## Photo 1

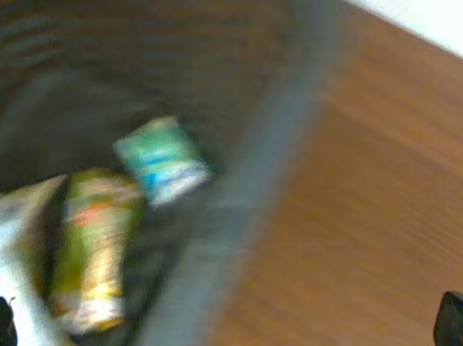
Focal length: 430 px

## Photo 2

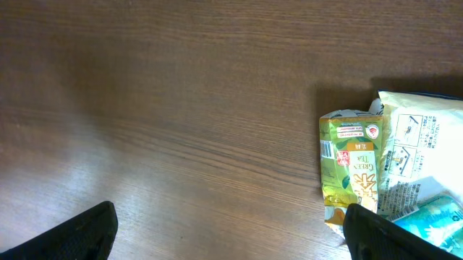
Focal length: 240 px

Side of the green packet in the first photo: left.
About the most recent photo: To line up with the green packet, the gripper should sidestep right.
